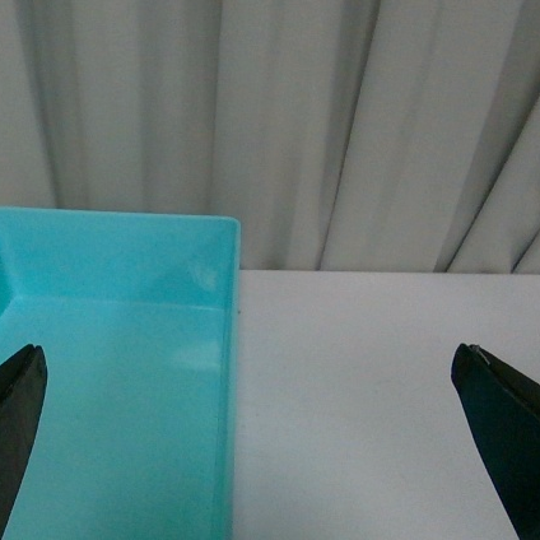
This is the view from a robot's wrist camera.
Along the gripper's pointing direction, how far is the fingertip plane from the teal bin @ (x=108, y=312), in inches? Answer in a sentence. Ignoring sideways offset, the teal bin @ (x=108, y=312) is ahead of the fingertips along the gripper's pointing direction by 12.9 in.
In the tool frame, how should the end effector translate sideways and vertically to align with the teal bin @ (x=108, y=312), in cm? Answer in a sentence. The alignment correction needed for the teal bin @ (x=108, y=312) in gripper coordinates is 9.6 cm to the left and 24.5 cm down.
